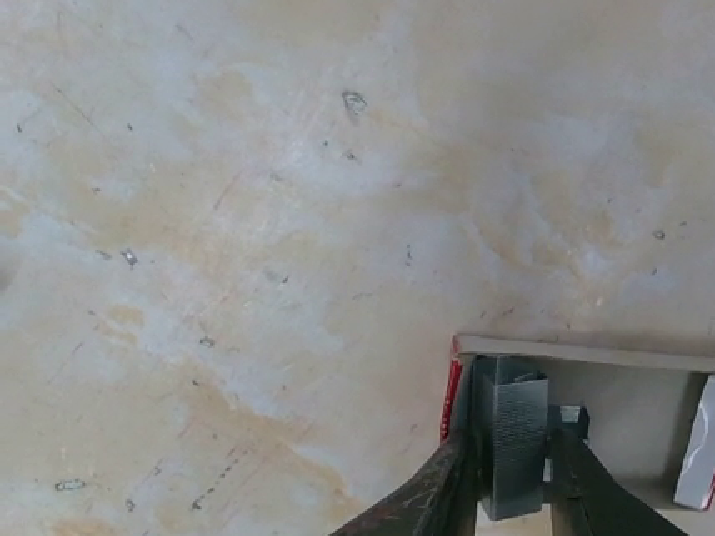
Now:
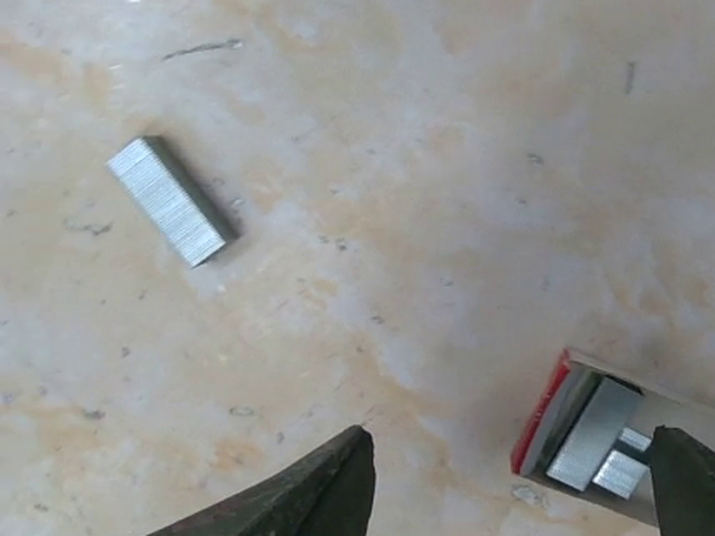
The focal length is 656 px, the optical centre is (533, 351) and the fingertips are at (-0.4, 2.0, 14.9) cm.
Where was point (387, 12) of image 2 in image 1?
out of view
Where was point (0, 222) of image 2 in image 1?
out of view
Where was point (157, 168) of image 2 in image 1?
out of view
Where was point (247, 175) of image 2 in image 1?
out of view
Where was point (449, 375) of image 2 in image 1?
[317, 391]
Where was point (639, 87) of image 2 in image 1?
out of view
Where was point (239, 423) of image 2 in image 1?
[72, 499]
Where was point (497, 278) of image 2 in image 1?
[345, 261]
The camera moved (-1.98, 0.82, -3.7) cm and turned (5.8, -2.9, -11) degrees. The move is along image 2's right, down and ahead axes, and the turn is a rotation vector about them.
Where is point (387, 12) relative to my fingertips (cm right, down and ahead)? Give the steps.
In image 1: out of view, so can't triangulate
Estimated depth: about 15.5 cm
Right of the camera = (x - centre x) * depth / focal length = (387 - 533) * 15.5 / 656 = -3.4 cm
Down from the camera = (y - centre y) * depth / focal length = (12 - 351) * 15.5 / 656 = -8.0 cm
Offset = (right, down, depth) - fingertips = (-3.4, -8.0, 15.5) - (-0.4, 2.0, 14.9) = (-3.0, -10.0, 0.6) cm
Would the fingertips close on that exact spot? no
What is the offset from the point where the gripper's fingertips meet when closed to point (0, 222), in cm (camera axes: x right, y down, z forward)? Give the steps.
In image 1: out of view, so can't triangulate
Estimated depth: about 16.9 cm
Right of the camera: about -13.9 cm
Down from the camera: about -3.4 cm
Offset = (right, down, depth) - fingertips = (-13.9, -3.4, 16.9) - (-0.4, 2.0, 14.9) = (-13.5, -5.4, 2.0) cm
Would the fingertips close on that exact spot? no
